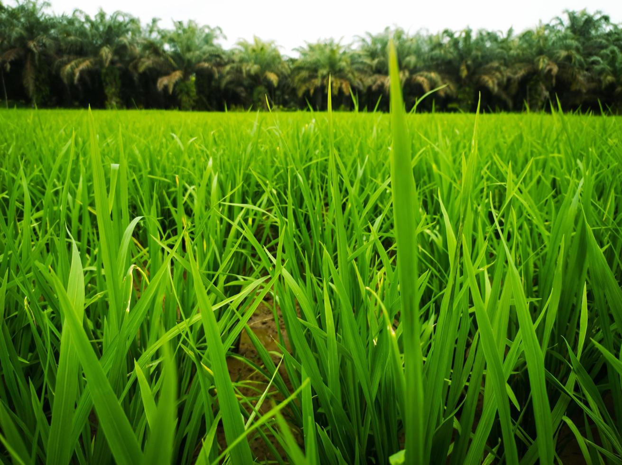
How far does the tall rice blade at column 105, row 229 lie from the point of view of this shot? -> Its depth is about 541 mm.
How much distance separates the camera from the spot at column 559, row 339? -> Its depth is about 593 mm.
How far does the spot at column 409, row 257 lie from the point of view of this shot? -> The spot at column 409, row 257 sits about 494 mm away.
What distance separates the spot at column 68, row 358 from the camera? -> Estimated at 533 mm.
what is distance between the tall rice blade at column 105, row 229 and the spot at column 64, row 378 -> I get 187 mm.
